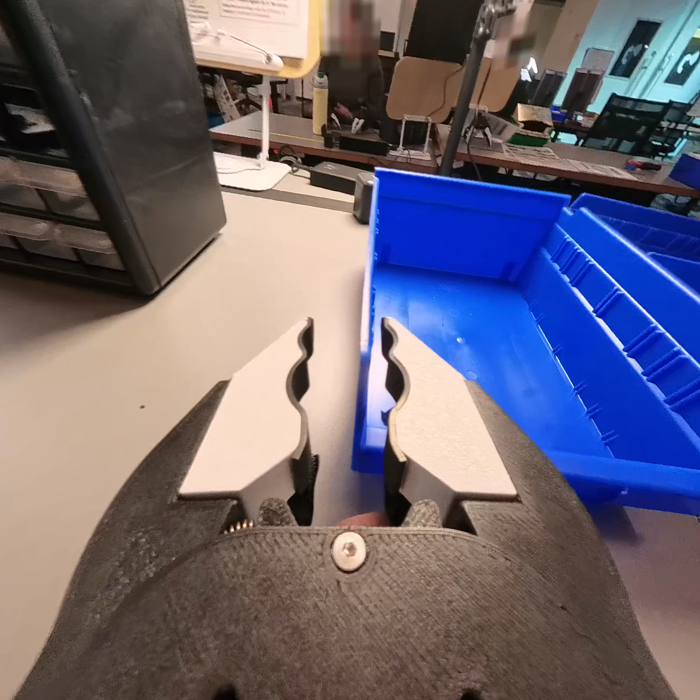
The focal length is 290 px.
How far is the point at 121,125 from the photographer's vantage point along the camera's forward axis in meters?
0.211

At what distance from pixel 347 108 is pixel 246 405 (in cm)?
238.9

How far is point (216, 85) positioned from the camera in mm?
3406

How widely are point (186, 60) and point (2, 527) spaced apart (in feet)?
1.195

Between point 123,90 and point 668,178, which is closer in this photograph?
point 123,90

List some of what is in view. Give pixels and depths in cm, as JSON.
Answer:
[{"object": "empty blue bin", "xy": [492, 333], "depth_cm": 29.8}]

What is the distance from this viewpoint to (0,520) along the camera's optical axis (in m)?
0.152

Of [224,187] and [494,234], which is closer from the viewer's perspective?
[494,234]

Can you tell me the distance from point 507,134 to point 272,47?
5.761 feet

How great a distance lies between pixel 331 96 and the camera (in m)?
1.818

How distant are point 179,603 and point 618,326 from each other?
30.3 centimetres

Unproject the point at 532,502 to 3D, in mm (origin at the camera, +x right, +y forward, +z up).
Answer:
(39, 63, -33)

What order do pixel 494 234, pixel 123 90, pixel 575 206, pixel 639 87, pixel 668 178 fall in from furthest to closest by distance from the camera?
pixel 639 87, pixel 668 178, pixel 575 206, pixel 494 234, pixel 123 90

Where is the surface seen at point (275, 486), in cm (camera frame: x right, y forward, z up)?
(-1.7, 6.8, -3.2)

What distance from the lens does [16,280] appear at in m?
0.282

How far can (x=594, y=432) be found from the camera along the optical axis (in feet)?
0.737

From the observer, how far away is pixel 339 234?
42.4cm

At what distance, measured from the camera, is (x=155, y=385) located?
21.8cm
